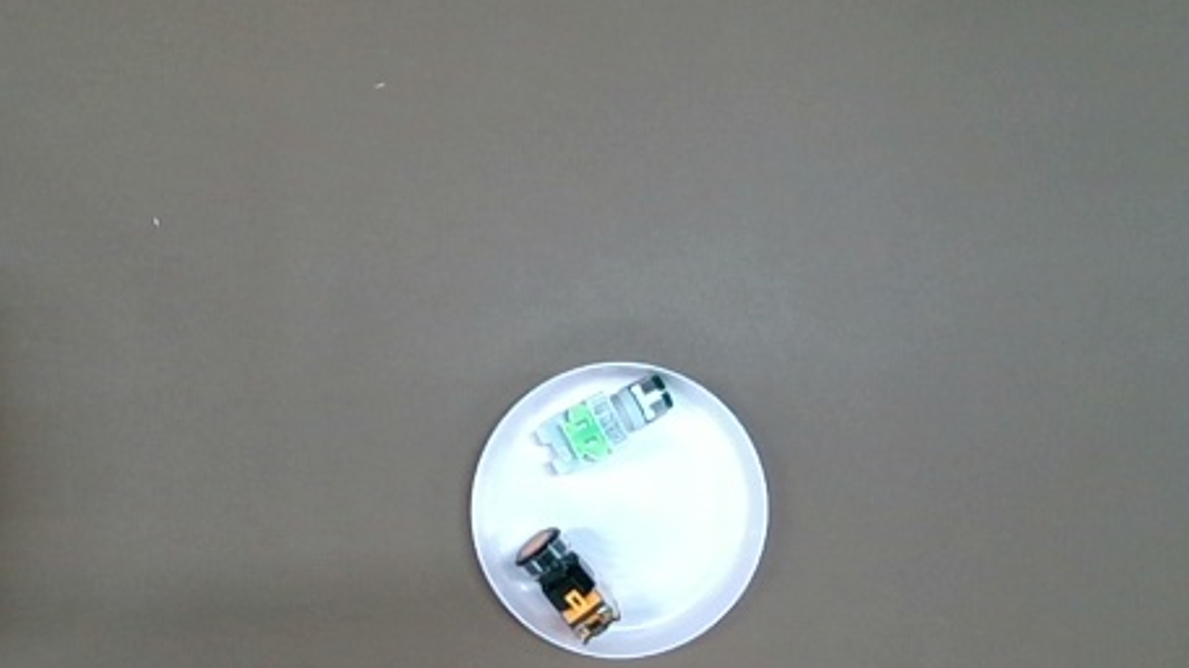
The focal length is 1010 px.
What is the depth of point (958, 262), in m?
0.645
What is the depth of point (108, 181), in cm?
65.1
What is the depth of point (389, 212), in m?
0.649
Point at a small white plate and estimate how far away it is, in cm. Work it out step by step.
Location: (668, 517)
Endpoints: (473, 510), (767, 510)
Apparent span = 767 - 473 = 294 px
Actual span ≈ 18.6 cm
Depth = focal length × actual span / apparent span = 1010 × 18.6 / 294 = 63.9 cm
